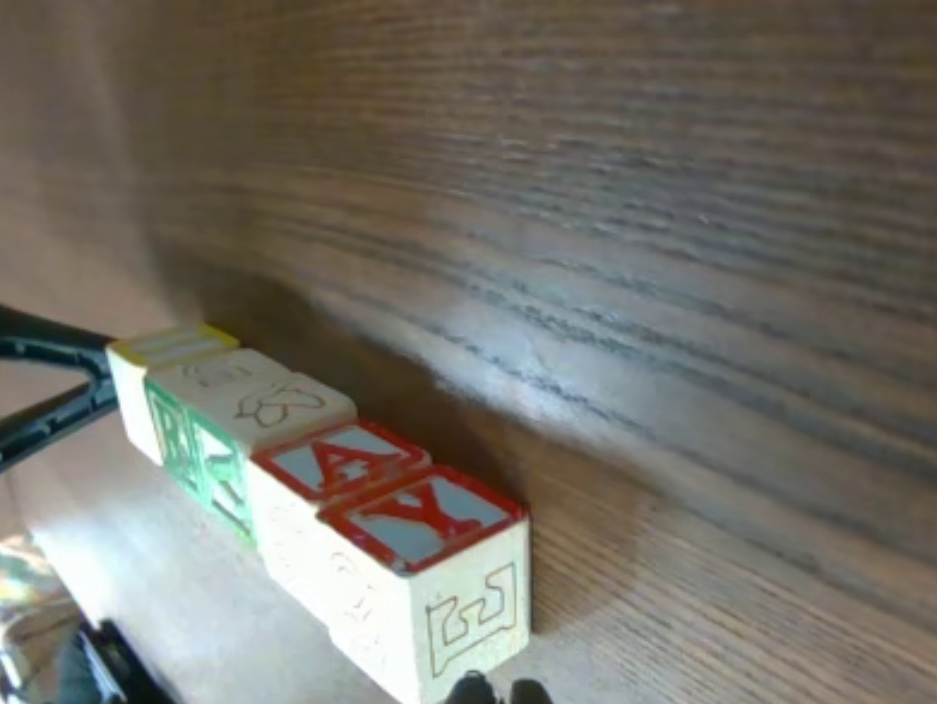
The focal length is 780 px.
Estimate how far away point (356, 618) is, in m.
0.15
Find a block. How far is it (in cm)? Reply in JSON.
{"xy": [431, 537], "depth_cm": 14.2}
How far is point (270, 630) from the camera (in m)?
0.29
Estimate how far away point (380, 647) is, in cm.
14.7
